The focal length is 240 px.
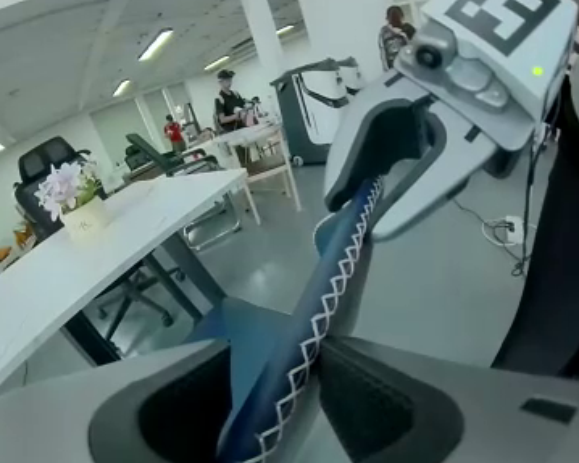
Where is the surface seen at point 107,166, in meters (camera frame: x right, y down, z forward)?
(-3.625, -1.290, 4.025)

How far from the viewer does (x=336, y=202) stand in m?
0.169

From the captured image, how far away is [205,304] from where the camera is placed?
1.265m

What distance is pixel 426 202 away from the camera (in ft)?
0.420

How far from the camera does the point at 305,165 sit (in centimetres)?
275.0

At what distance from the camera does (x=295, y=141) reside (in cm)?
262.2

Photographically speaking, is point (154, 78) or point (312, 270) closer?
point (312, 270)

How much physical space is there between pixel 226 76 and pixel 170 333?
295.0 centimetres

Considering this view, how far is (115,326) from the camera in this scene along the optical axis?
1.126 meters

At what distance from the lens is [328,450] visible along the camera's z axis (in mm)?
624

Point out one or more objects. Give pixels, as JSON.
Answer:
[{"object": "person", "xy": [231, 104]}]

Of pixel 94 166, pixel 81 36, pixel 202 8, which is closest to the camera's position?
pixel 94 166

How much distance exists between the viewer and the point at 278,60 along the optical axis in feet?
8.444

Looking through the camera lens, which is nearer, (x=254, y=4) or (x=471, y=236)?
(x=471, y=236)

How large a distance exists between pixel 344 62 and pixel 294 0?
221.6cm

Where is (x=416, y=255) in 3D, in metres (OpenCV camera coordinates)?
(0.666, 0.127, 1.197)

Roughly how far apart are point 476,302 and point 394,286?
36.8 cm

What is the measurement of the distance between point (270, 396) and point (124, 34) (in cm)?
426.8
